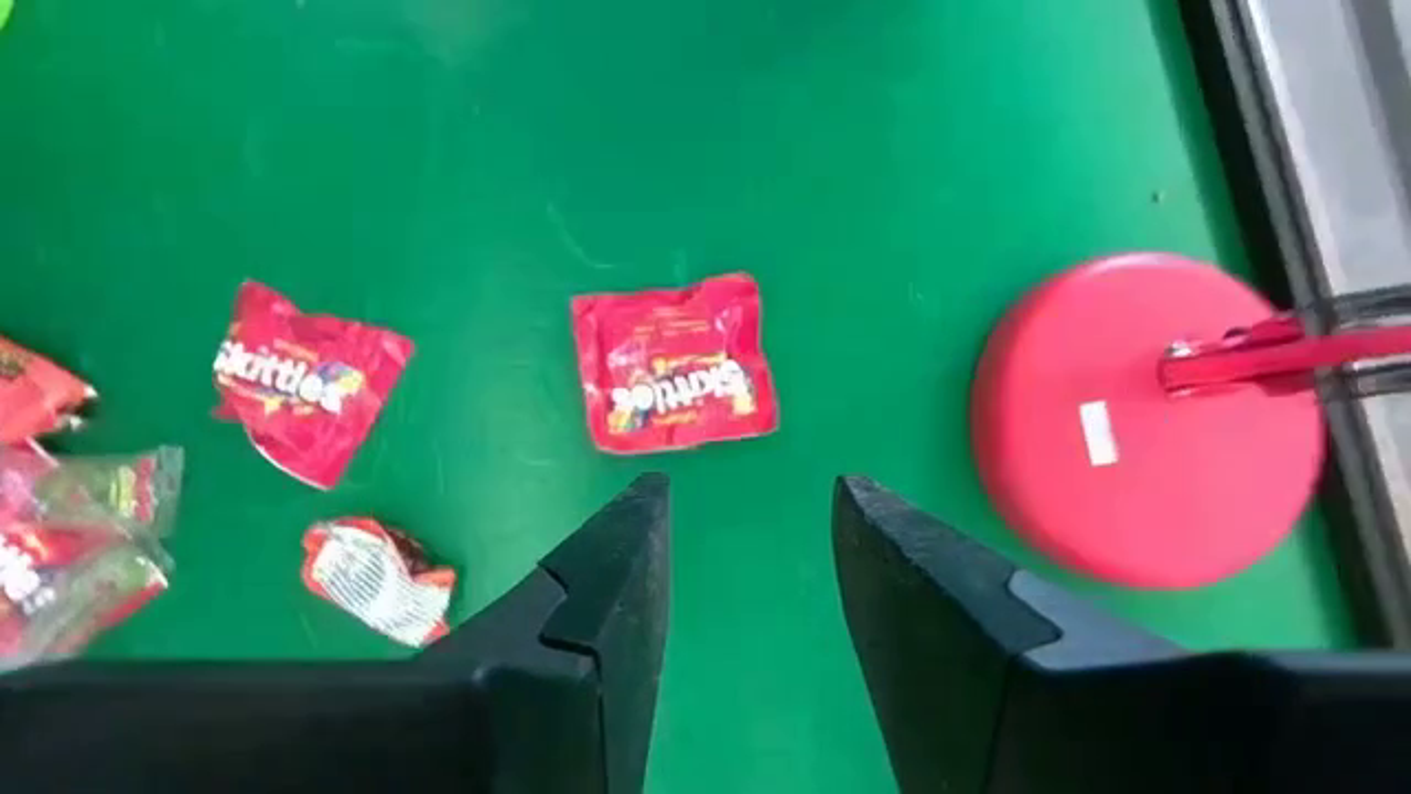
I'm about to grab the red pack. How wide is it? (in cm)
8.0
